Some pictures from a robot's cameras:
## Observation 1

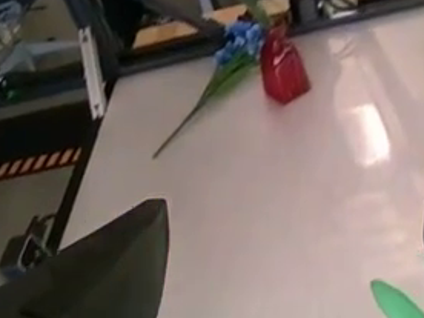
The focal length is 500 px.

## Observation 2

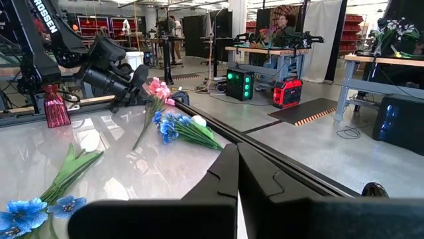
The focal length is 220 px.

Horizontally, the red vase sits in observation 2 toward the left.
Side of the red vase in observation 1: right.
